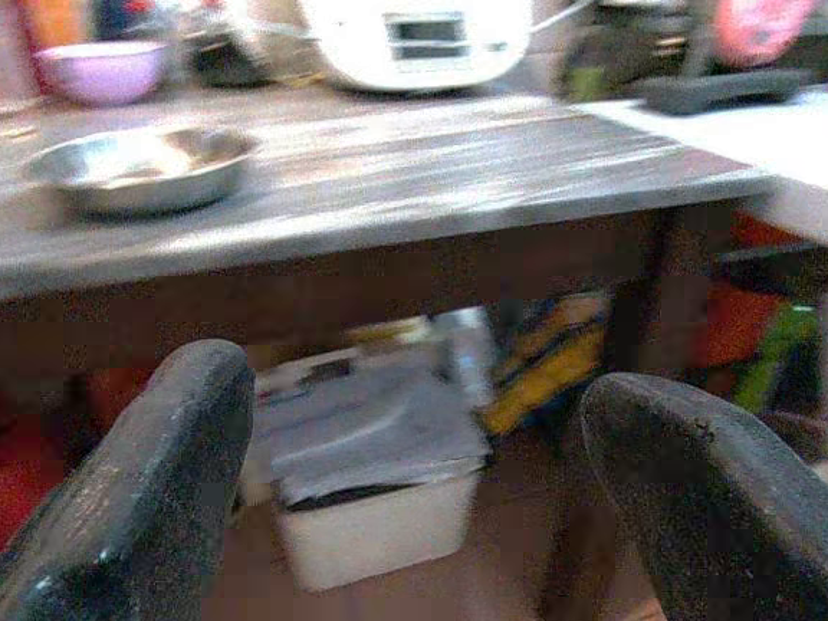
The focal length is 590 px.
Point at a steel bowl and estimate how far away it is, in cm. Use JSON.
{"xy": [134, 157], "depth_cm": 46.7}
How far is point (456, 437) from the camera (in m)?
0.897
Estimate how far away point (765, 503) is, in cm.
6.4
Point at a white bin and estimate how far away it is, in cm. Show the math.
Position in the image: (348, 542)
Opposite edges: (288, 550), (468, 518)
Size in the image = √((468 - 288)² + (550 - 518)²) = 183 px
Real size ≈ 29.7 cm
Distance = focal length · real size / size in the image = 590 · 29.7 / 183 = 95.8 cm
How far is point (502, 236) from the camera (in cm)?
43.5
